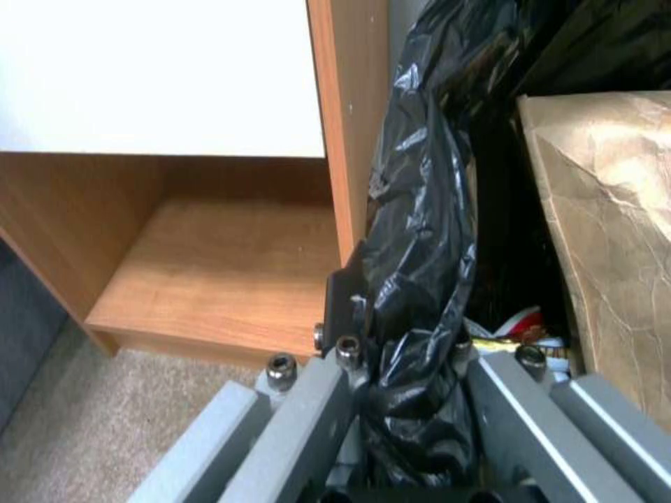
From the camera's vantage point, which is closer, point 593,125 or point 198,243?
point 593,125

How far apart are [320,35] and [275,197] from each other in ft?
1.191

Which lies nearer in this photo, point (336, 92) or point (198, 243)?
point (336, 92)

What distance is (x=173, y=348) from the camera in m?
0.470

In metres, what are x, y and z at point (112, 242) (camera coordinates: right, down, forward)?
(-0.315, -0.013, 0.480)

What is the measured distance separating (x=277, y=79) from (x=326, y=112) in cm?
3.3

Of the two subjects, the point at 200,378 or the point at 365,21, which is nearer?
the point at 365,21

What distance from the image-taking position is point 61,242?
1.341 feet

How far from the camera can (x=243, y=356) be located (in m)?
0.440

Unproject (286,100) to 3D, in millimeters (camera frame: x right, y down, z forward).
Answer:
(-29, -72, 211)

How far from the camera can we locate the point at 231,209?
53.6cm

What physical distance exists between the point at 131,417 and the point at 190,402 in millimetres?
79

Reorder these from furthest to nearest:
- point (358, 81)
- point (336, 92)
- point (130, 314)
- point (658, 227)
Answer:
point (130, 314) → point (358, 81) → point (336, 92) → point (658, 227)

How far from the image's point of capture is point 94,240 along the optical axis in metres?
0.451

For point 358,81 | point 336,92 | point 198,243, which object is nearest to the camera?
point 336,92

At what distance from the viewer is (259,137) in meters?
0.228

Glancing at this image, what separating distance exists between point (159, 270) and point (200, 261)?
6.0 centimetres

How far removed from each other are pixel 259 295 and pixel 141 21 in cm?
28.2

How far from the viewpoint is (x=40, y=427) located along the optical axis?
17.75 inches

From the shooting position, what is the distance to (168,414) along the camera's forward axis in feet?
1.452

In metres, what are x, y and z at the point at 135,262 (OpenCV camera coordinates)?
(-0.290, 0.008, 0.494)

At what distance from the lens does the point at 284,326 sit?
41.2 cm

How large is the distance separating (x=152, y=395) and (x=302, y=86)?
40.7cm
